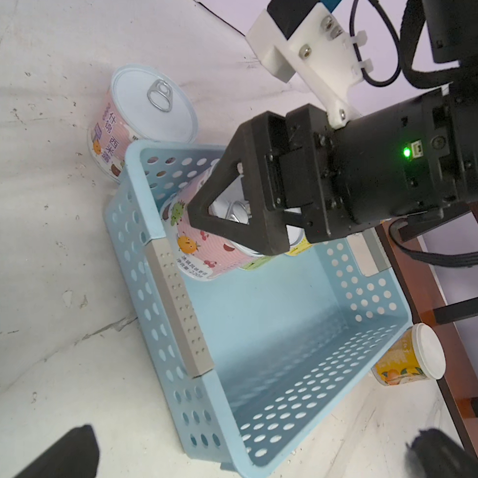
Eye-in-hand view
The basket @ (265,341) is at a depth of 33.6 cm.
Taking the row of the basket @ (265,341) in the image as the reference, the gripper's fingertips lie below it.
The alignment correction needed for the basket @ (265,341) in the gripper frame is 0.6 cm to the right and 13.3 cm down.
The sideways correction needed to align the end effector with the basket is 0.6 cm to the right.
